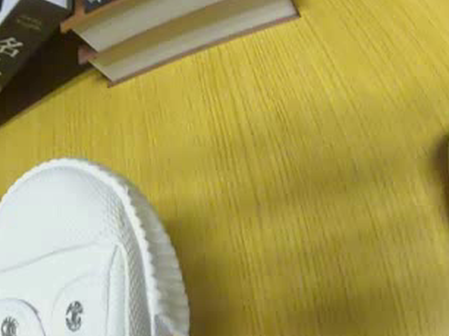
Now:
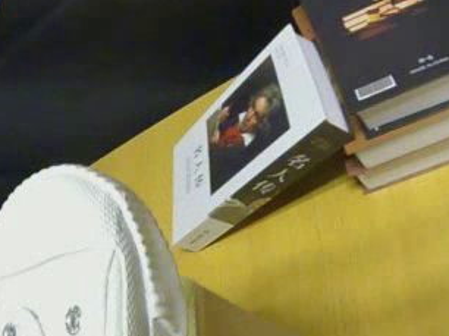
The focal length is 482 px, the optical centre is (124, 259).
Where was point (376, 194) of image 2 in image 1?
[121, 86]
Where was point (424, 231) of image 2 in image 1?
[167, 124]
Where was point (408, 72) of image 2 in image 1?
out of view
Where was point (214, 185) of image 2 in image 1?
out of view
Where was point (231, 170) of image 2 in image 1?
out of view
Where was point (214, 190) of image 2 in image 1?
out of view
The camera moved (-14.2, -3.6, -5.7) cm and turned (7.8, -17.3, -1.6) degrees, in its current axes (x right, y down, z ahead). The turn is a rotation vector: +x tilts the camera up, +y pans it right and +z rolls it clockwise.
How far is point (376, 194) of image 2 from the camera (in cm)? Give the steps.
In image 1: (121, 86)
Lens distortion: too large to triangulate
Estimated depth ~ 44.1 cm
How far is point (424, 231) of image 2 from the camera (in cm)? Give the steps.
In image 1: (167, 124)
Lens distortion: too large to triangulate
Estimated depth ~ 38.7 cm
